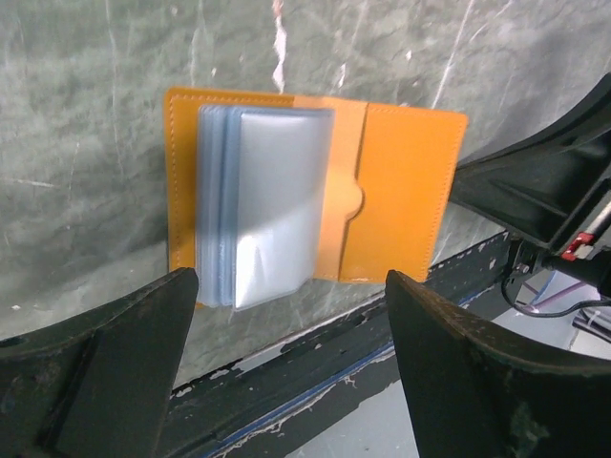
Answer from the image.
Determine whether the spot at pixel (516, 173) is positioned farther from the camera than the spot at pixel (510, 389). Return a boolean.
True
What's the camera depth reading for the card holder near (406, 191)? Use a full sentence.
The photo places the card holder near (406, 191) at a depth of 208 mm.
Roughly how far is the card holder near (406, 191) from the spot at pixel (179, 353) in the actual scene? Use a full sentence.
distance from the card holder near (406, 191) to the spot at pixel (179, 353) is roughly 142 mm
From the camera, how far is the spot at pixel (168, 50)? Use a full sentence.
Along the camera's viewing axis, the spot at pixel (168, 50) is 140 mm out.
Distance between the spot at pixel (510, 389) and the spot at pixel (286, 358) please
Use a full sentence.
The spot at pixel (510, 389) and the spot at pixel (286, 358) are 206 mm apart.
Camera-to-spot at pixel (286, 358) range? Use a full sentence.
Relative to the camera, the spot at pixel (286, 358) sits at a depth of 251 mm.
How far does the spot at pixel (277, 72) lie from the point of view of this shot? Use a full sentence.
The camera is separated from the spot at pixel (277, 72) by 168 mm.
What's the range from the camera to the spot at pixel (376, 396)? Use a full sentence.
Judging by eye, the spot at pixel (376, 396) is 340 mm from the camera.
